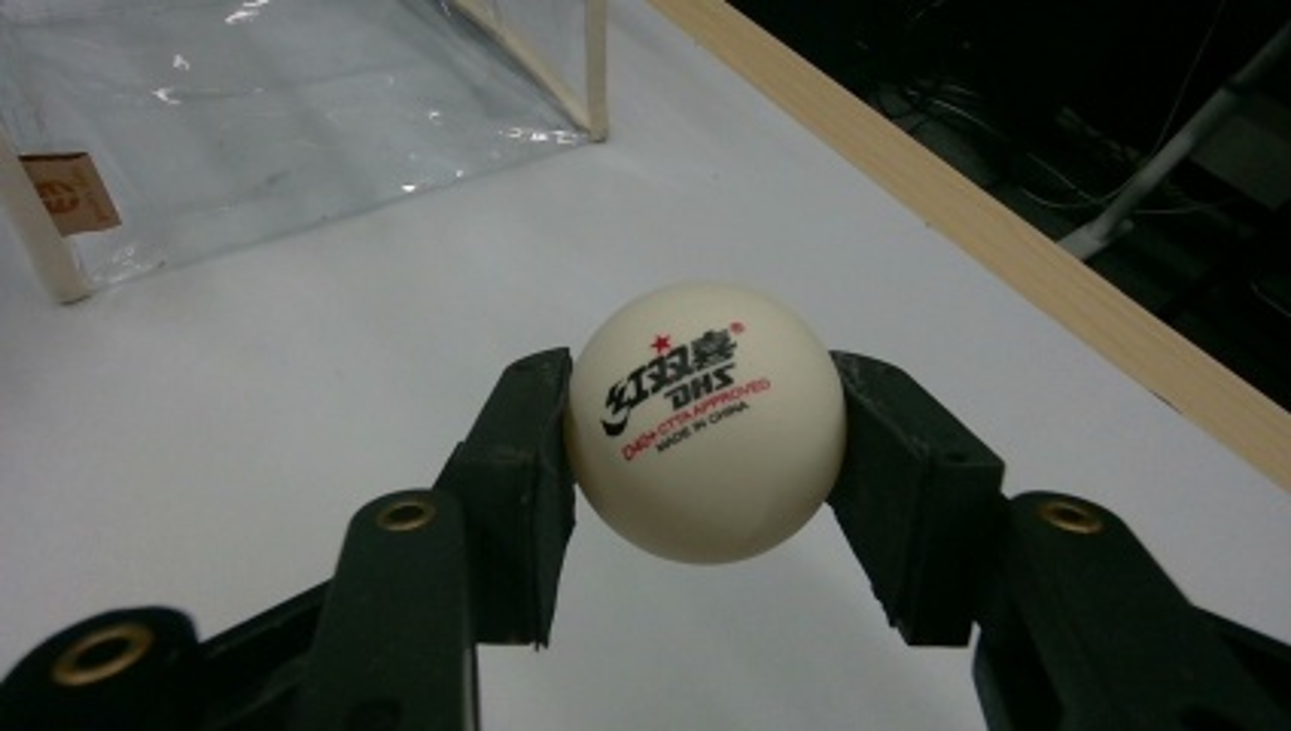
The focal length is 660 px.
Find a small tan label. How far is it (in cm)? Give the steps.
Position in the image: (56, 193)
Endpoints: (55, 157), (91, 231)
Apparent size = sqrt((91 - 55)**2 + (231 - 157)**2) = 82 px
Real size ~ 2.8 cm
Depth = focal length * real size / apparent size = 660 * 2.8 / 82 = 22.5 cm
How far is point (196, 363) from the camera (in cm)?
23.8
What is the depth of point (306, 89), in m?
0.34
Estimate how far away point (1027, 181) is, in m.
1.54
